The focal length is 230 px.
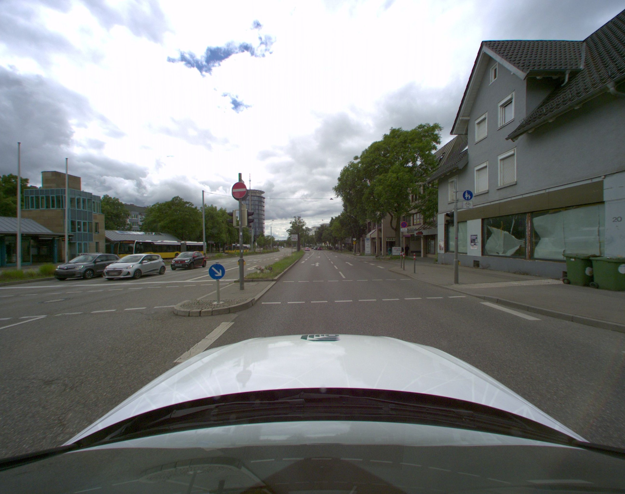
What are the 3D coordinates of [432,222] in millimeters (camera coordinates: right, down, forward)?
(11275, -2181, 22836)

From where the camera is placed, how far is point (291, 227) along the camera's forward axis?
244 feet

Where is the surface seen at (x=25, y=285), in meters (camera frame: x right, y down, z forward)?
(-15.32, 2.08, 12.30)

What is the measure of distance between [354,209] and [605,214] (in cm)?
2046

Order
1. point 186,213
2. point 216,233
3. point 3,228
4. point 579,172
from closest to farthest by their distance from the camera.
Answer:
point 579,172
point 3,228
point 186,213
point 216,233

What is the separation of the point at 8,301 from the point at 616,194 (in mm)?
19842

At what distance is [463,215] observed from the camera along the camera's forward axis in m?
15.0

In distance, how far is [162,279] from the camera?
13008 millimetres

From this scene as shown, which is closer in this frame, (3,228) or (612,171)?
(612,171)

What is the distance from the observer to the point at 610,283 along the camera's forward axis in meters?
7.06

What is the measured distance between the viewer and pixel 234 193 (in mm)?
8663

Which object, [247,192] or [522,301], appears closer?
[522,301]

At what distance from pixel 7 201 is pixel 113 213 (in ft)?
54.3

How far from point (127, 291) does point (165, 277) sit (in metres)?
5.79

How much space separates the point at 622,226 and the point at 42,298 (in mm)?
19123

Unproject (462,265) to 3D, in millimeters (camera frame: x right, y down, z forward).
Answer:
(9341, 1260, 14980)

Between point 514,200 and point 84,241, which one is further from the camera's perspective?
point 84,241

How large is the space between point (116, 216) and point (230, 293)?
7182cm

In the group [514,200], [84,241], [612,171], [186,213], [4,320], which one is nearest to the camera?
[4,320]

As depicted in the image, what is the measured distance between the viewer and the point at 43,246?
2792 cm

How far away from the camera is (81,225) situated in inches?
1151

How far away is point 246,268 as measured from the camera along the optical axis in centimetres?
1904

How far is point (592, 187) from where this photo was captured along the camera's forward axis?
26.0 ft
